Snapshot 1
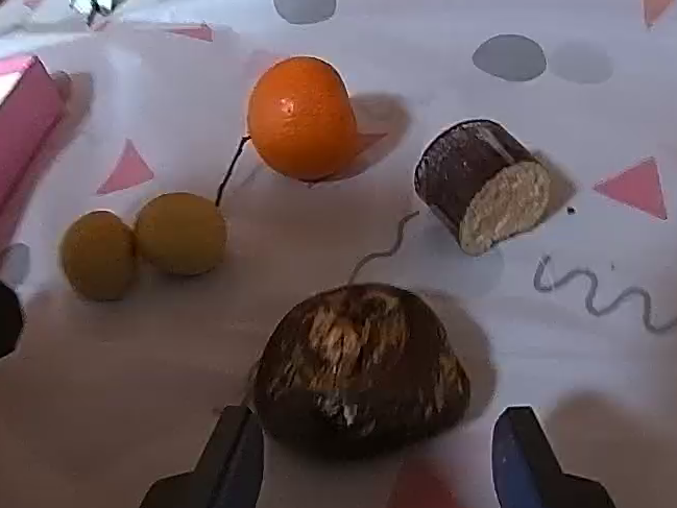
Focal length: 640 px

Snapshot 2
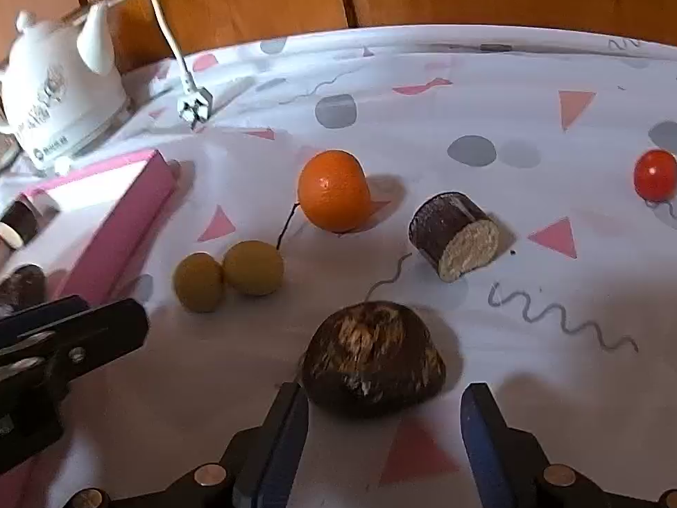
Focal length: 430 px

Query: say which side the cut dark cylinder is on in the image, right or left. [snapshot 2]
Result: right
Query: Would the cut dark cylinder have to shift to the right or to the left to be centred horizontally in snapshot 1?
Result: left
